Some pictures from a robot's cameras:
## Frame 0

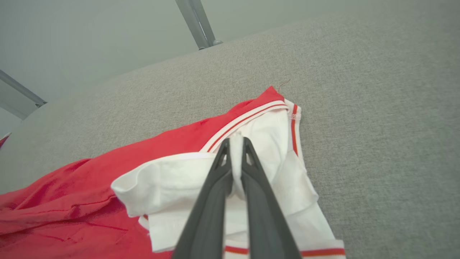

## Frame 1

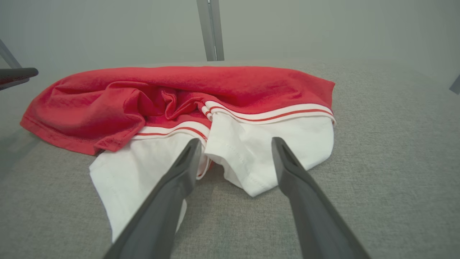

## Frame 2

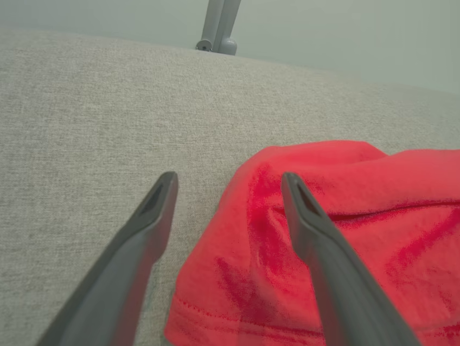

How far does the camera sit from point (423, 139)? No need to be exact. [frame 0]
5 in
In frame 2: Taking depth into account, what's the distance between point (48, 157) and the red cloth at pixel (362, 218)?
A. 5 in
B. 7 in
B
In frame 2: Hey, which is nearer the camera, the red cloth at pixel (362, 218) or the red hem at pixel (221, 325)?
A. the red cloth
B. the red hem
B
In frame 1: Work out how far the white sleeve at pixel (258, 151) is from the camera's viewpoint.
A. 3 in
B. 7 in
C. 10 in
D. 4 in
B
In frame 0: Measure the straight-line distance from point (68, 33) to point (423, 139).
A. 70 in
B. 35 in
B
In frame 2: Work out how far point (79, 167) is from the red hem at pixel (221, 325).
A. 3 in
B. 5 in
B
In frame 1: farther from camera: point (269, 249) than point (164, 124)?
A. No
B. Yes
A
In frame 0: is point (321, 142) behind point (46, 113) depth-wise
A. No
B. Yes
A
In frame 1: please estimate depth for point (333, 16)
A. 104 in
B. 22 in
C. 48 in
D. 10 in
B
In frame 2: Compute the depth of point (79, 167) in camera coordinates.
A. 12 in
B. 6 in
B
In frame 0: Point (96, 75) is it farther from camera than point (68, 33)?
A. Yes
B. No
A
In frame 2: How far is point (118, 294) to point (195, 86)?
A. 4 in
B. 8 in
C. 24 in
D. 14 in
B
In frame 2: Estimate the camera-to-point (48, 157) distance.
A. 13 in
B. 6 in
B
